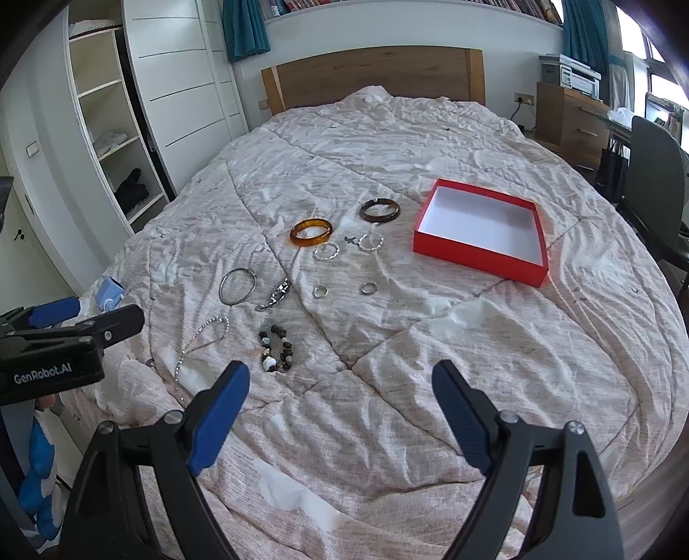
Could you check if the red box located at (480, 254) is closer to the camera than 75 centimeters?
Yes.
